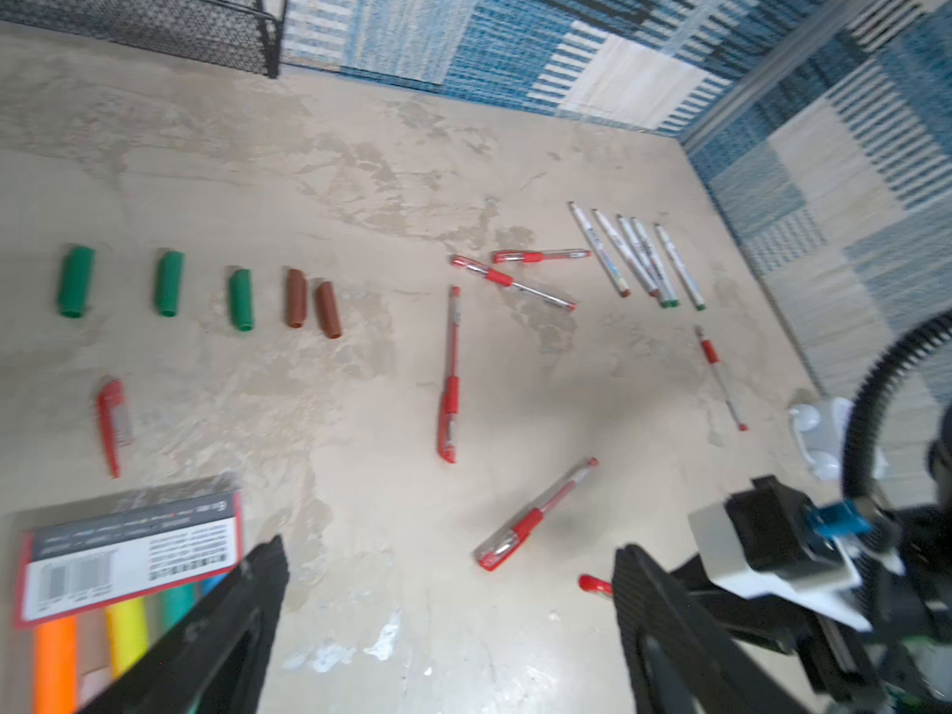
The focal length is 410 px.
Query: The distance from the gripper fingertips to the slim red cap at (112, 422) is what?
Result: Approx. 9.5 inches.
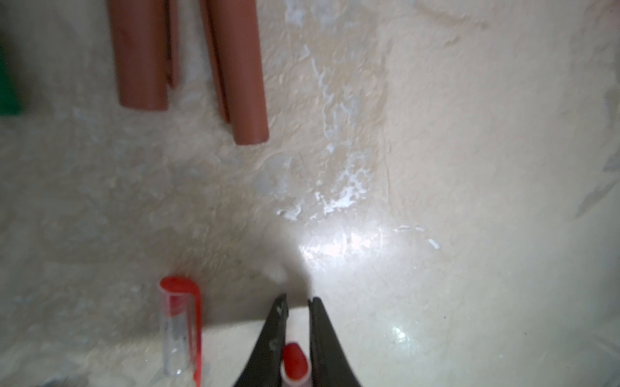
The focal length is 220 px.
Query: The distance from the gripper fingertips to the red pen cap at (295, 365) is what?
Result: Approx. 0.9 inches.
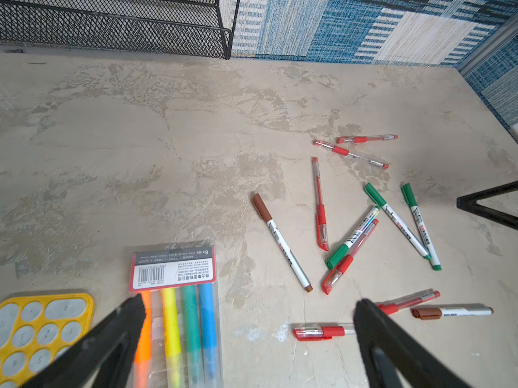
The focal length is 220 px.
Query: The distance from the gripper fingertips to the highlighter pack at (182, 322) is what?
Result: Approx. 7.2 inches.
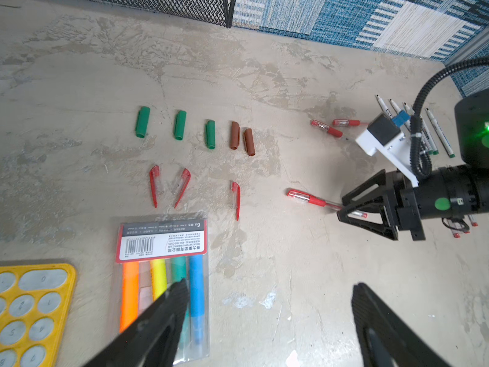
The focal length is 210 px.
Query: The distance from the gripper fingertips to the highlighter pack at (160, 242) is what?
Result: Approx. 7.2 inches.
